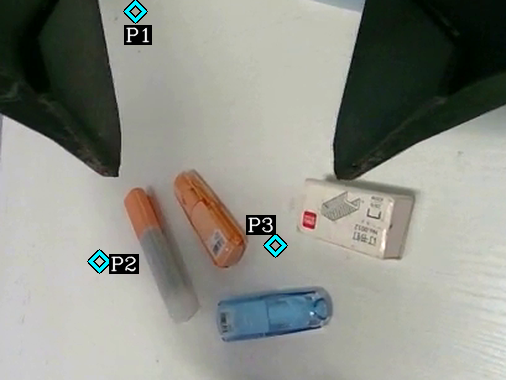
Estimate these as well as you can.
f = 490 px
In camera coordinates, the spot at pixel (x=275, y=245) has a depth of 29.4 cm.
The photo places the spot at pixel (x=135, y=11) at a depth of 44.7 cm.
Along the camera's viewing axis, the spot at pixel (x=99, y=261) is 46.9 cm out.
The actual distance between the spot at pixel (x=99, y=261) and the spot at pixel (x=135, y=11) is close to 23.9 cm.
